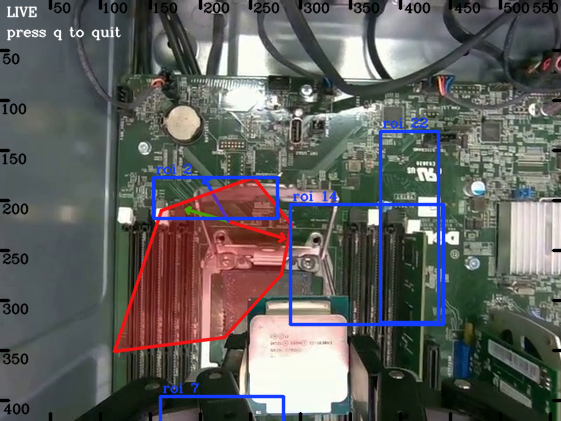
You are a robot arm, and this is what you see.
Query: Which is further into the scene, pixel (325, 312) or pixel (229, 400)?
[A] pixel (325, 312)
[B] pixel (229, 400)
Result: A
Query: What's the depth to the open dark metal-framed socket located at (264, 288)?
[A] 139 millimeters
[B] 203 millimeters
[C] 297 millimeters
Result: B
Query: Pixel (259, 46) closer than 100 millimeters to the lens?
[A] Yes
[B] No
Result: B
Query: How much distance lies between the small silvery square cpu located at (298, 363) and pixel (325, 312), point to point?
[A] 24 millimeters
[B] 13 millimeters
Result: A
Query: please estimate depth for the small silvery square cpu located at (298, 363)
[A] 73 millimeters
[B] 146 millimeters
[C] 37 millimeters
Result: B
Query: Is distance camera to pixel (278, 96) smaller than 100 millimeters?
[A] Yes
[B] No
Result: B
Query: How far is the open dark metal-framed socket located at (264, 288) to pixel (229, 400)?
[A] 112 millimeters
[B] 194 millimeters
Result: A
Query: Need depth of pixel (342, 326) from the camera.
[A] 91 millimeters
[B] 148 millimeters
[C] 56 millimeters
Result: B
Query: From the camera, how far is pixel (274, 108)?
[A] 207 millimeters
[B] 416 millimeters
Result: A
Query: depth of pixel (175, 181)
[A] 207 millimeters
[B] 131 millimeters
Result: A
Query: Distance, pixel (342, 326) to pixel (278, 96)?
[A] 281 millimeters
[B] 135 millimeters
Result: B
